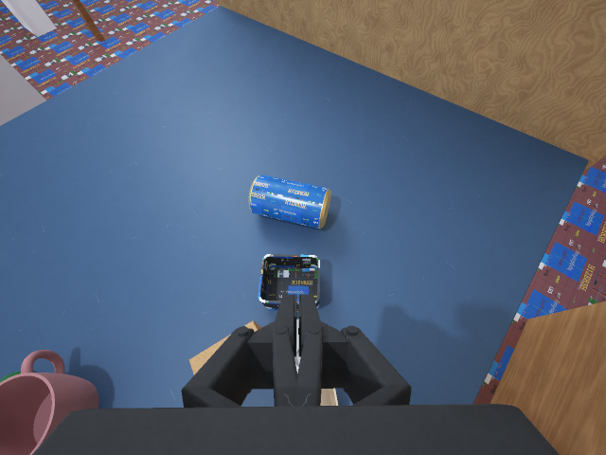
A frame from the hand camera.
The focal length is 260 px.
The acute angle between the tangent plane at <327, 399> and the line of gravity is 90 deg.
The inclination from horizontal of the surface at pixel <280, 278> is 0 deg.
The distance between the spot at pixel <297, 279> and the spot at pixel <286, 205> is 0.11 metres.
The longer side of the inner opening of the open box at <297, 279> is 0.07 metres.
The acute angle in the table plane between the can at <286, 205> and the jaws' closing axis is 17 deg.
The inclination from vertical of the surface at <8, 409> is 5 deg.
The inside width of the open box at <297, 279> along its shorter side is 0.06 metres.
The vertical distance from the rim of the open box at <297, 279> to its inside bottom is 0.05 metres.
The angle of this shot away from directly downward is 28 deg.
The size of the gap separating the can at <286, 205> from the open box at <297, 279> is 0.05 metres.
